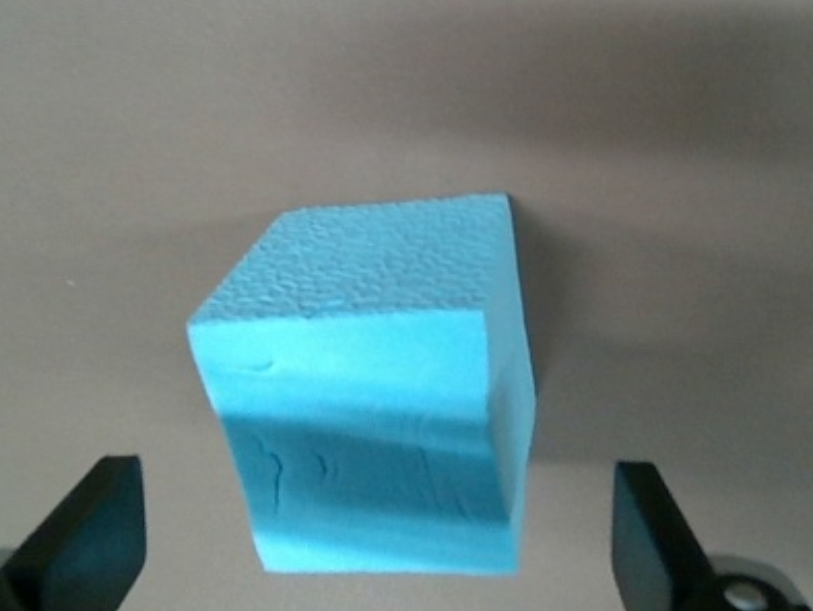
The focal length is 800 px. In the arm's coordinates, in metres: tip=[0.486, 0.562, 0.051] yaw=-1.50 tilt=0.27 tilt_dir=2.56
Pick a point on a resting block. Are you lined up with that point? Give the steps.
Resting block: at (362, 351)
Where the gripper would land: (390, 464)
Offset right in the image ≈ -0.005 m
Offset up in the image ≈ 0.027 m
Image right, in the arm's axes = (cos(yaw), sin(yaw)) = (cos(-1.50), sin(-1.50)) = (0.071, -0.997)
Image up, in the arm's axes = (-sin(yaw), cos(yaw)) = (0.997, 0.071)
Move = offset right * image right + offset up * image up = -0.005 * (0.071, -0.997) + 0.027 * (0.997, 0.071) = (0.027, 0.007) m
Goal = tip + move = (0.486, 0.562) + (0.027, 0.007) = (0.513, 0.569) m
Distance to move = sqrt(0.027^2 + 0.007^2) = 0.028 m
Lined up (within 0.02 m)? 0.028 >= 0.02, so no
